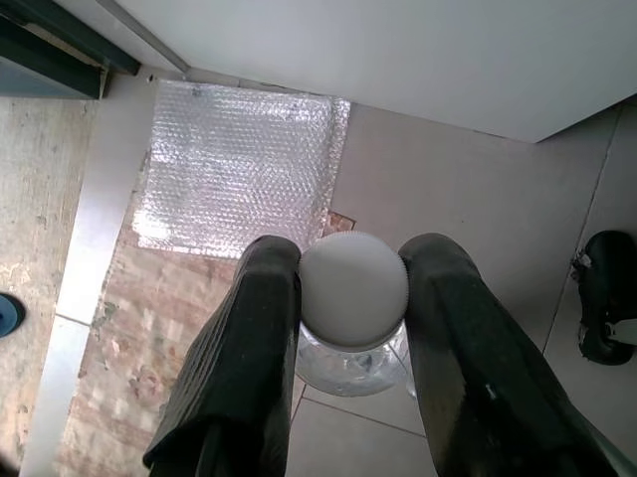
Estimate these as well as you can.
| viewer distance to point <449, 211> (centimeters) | 63.1 |
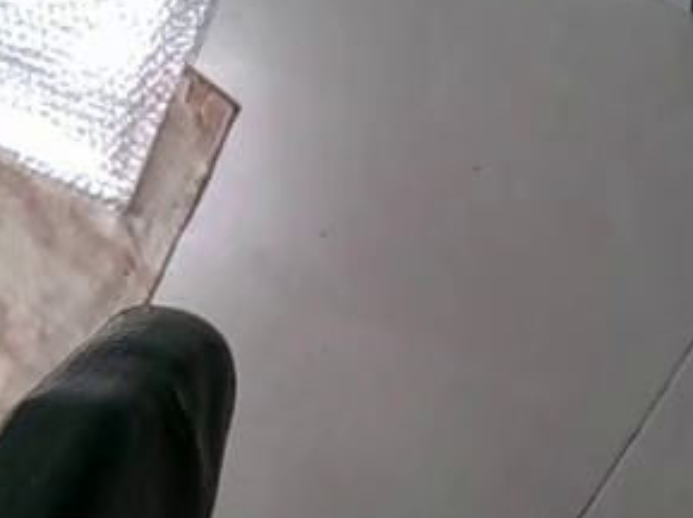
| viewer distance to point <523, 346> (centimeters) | 62.2 |
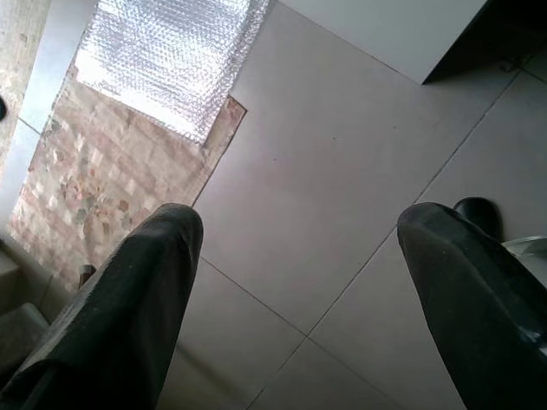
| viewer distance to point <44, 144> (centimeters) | 82.3 |
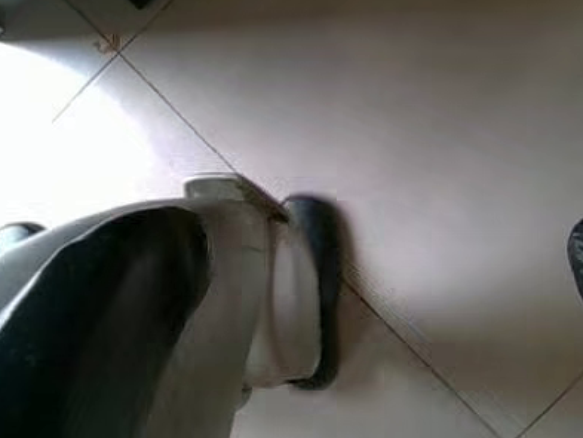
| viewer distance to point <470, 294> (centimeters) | 61.7 |
